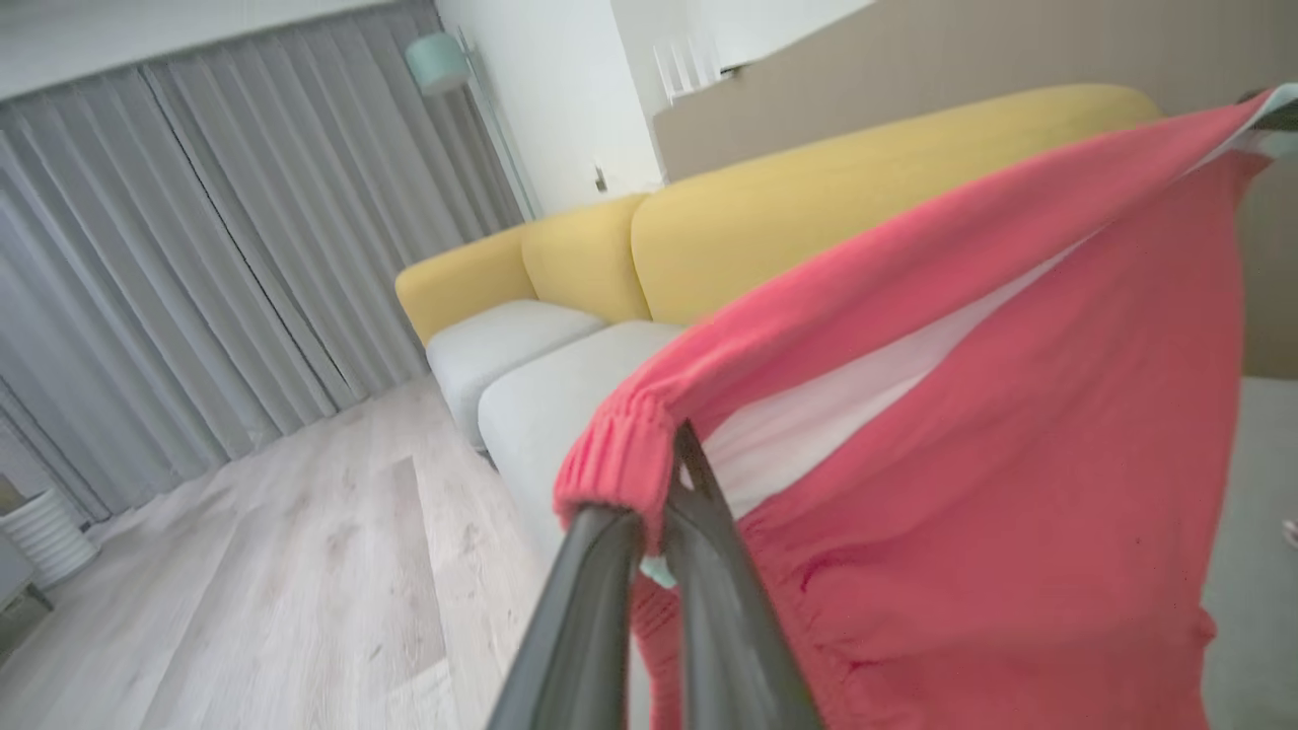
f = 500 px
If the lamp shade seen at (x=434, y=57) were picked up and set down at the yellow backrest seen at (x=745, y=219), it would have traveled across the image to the right.
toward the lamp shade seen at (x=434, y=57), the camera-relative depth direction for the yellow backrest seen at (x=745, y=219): farther
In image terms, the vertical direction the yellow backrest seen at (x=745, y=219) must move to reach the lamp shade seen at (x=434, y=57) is up.
